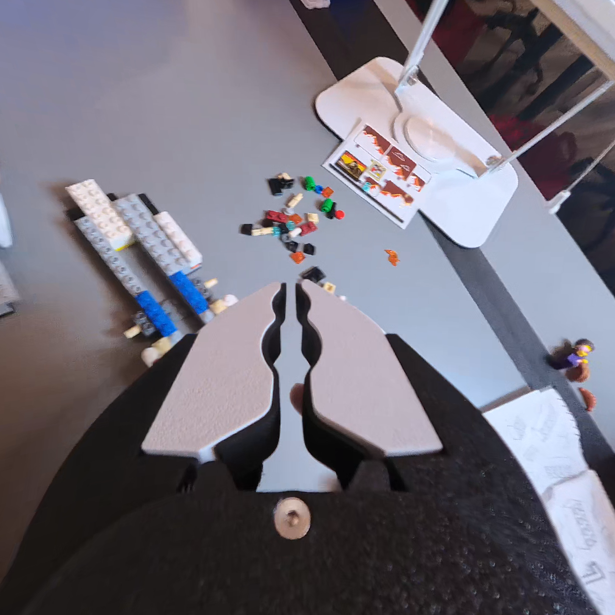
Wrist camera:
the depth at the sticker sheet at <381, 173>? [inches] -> I'd say 12 in.
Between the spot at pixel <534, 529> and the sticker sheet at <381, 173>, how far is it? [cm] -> About 31 cm, straight-line.
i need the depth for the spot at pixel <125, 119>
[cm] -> 23 cm, roughly.
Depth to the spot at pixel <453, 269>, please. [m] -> About 0.30 m from the camera.
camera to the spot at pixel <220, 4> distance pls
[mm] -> Roughly 311 mm from the viewpoint.
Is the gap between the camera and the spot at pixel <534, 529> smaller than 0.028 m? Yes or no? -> No.
